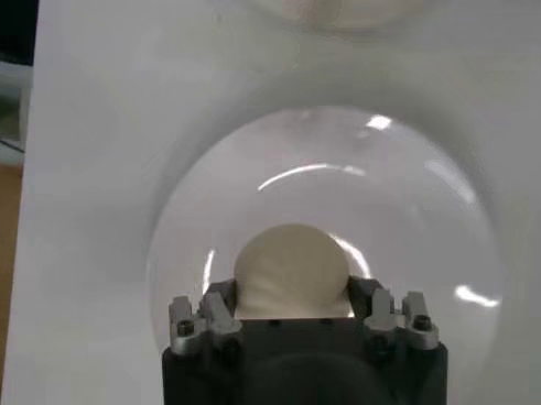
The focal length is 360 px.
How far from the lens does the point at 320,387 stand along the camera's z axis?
12.1 centimetres

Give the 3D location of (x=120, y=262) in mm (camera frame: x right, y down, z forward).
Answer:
(-135, 54, 331)

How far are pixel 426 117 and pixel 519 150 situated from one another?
0.330 ft

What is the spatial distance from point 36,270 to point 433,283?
1.194ft

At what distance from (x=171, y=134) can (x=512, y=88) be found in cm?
33.6

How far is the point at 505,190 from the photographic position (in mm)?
348

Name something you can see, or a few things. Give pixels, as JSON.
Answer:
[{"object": "round cream-white steamed bun", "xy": [295, 273]}]

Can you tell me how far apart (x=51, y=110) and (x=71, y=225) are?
0.342 ft

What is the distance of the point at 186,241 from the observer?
1.046 ft

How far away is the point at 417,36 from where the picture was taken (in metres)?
0.348

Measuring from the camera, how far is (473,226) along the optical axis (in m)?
0.329

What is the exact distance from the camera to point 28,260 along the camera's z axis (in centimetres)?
32.7

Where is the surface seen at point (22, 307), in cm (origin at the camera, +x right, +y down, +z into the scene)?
(-21.9, 9.3, 32.5)

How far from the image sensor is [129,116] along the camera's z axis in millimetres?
335

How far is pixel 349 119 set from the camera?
321 mm
